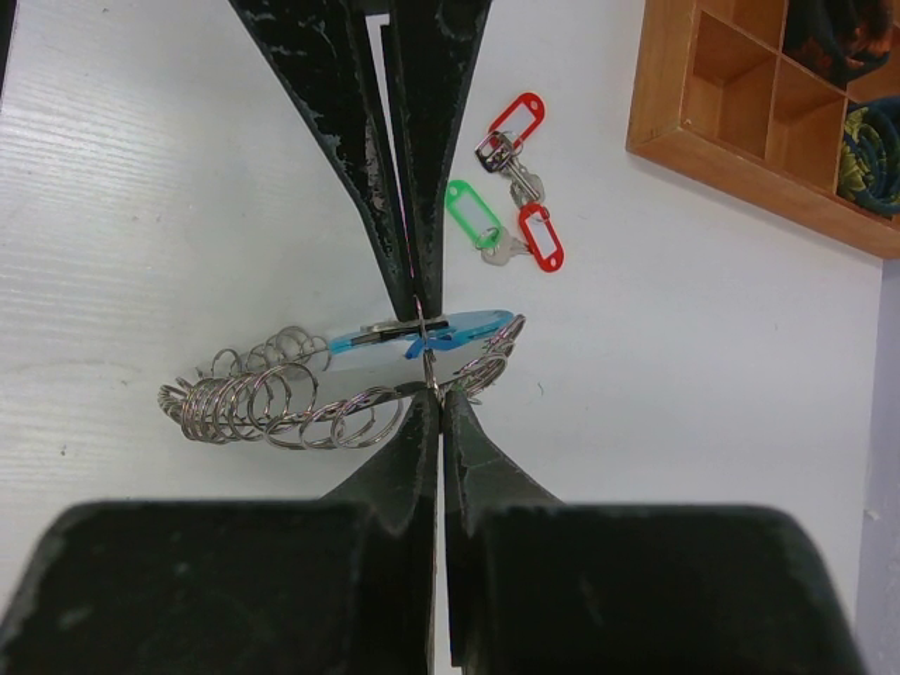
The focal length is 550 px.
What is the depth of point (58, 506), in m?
0.25
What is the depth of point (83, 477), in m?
0.26
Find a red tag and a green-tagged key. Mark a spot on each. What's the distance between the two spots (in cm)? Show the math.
Red tag: at (536, 224), depth ≈ 36.0 cm
Green-tagged key: at (467, 207), depth ≈ 34.0 cm
Difference in the image plane ≈ 4.6 cm
Depth difference = 36.0 - 34.0 = 2.0 cm
Total distance = sqrt(difference in the image plane^2 + depth difference^2) = sqrt(4.6^2 + 2.0^2) = 5.0 cm
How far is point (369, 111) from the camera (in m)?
0.10
